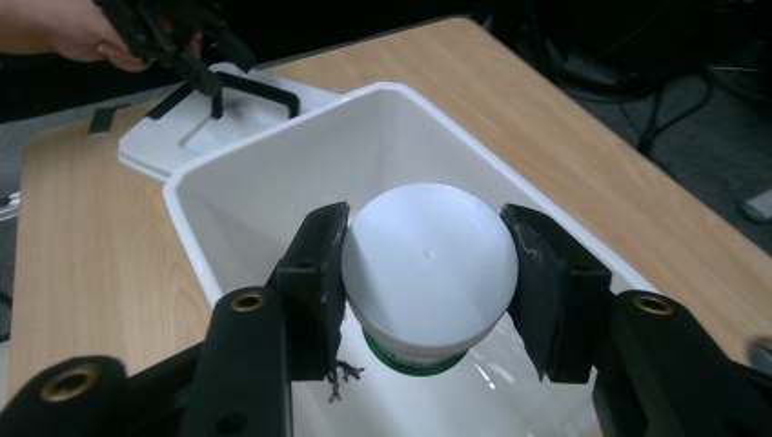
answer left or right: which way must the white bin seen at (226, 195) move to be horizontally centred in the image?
Right.
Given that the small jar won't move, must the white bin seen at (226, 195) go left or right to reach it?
Right.
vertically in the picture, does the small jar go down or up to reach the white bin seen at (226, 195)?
Up.
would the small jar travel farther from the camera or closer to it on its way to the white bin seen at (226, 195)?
Farther.
